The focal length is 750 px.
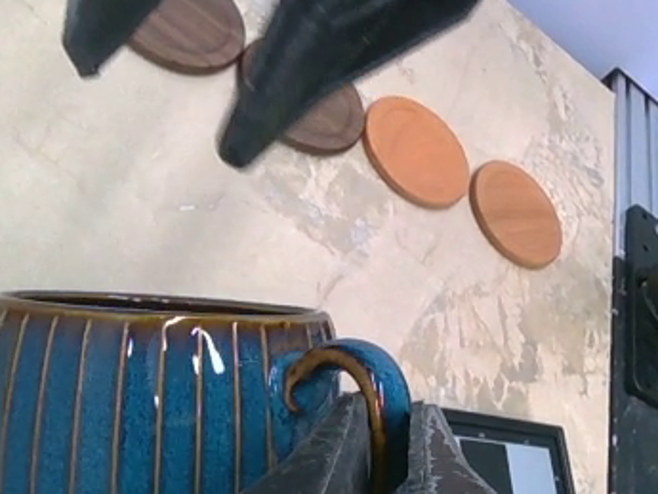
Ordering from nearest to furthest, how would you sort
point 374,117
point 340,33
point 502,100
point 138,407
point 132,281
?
point 138,407 → point 340,33 → point 132,281 → point 374,117 → point 502,100

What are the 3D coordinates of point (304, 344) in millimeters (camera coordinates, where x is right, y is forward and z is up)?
(-5, 161, -21)

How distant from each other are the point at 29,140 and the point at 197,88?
0.354 feet

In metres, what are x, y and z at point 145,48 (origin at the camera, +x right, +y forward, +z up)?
(-0.101, 0.442, 0.111)

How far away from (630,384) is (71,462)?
0.476 m

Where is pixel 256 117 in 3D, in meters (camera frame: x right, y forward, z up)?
(-0.016, 0.173, 0.029)

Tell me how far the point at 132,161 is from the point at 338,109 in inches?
5.95

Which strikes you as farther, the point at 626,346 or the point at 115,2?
the point at 626,346

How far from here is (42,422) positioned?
143mm

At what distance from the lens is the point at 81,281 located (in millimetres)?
360

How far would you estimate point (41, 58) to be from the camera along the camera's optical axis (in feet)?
1.345

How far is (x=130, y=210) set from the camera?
0.392m

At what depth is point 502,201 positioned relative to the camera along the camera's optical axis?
1.819 feet

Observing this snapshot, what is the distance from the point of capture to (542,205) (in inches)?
22.76

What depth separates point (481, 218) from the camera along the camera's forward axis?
1.750 ft

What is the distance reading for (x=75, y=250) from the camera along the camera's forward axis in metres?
0.366

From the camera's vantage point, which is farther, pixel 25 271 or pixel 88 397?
pixel 25 271

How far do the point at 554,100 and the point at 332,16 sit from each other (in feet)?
1.852

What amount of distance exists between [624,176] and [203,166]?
0.430m

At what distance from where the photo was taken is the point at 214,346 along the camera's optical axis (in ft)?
0.490

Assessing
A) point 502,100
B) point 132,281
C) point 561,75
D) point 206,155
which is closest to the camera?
point 132,281

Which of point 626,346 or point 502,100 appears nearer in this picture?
point 626,346

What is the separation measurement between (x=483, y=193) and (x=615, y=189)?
7.64 inches
